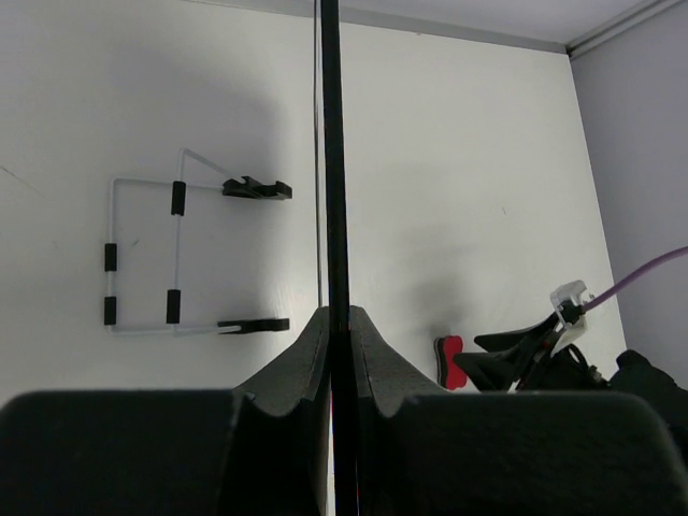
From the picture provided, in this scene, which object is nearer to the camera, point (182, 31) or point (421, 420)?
point (421, 420)

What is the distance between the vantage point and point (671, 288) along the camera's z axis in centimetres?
82.1

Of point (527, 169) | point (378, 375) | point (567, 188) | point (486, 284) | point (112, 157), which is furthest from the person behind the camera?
point (567, 188)

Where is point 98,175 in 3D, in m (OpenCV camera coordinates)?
(-0.234, -0.084, 0.395)

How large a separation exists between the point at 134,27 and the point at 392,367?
1.584 feet

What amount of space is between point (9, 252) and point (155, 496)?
1.406 feet

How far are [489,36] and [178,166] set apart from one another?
59.2cm

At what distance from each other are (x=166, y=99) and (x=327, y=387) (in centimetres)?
43.0

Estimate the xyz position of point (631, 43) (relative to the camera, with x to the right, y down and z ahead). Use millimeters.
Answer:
(555, -430, 811)

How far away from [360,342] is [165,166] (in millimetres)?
389

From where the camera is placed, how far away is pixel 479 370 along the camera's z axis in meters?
0.523

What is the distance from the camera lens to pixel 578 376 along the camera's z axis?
45.5 cm

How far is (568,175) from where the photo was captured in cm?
79.8

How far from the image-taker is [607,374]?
81.9 centimetres

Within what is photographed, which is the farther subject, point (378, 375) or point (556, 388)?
point (556, 388)

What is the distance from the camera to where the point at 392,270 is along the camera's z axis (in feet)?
1.839

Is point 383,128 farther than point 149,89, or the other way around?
point 383,128

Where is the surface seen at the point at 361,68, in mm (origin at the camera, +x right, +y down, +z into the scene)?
(21, -268, 573)

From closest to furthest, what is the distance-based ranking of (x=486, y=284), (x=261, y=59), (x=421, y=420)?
(x=421, y=420) < (x=261, y=59) < (x=486, y=284)

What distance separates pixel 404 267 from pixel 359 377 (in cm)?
49.3

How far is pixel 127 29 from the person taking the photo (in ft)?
1.380

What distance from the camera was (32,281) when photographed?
36.3cm

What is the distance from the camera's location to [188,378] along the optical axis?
420 millimetres
